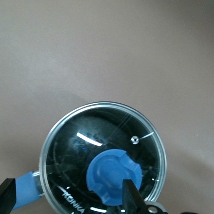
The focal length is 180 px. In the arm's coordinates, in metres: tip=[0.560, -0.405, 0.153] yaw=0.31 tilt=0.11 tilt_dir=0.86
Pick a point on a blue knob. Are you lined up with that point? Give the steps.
Blue knob: pixel (114, 182)
Where the gripper would land: (68, 152)
Error right in the picture: about 0.047 m
Error up in the picture: about -0.013 m
Picture right, in the arm's axes = (cos(yaw), sin(yaw)) = (cos(0.31), sin(0.31)) = (0.952, 0.305)
Picture up, in the arm's axes = (-sin(yaw), cos(yaw)) = (-0.305, 0.952)
Move = error right * picture right + error up * picture up = 0.047 * (0.952, 0.305) + (-0.013) * (-0.305, 0.952) = (0.049, 0.002) m
Target = tip + move = (0.560, -0.405) + (0.049, 0.002) = (0.609, -0.403) m
Distance to move = sqrt(0.049^2 + 0.002^2) = 0.049 m
Lined up (within 0.02 m)? 0.049 >= 0.02, so no
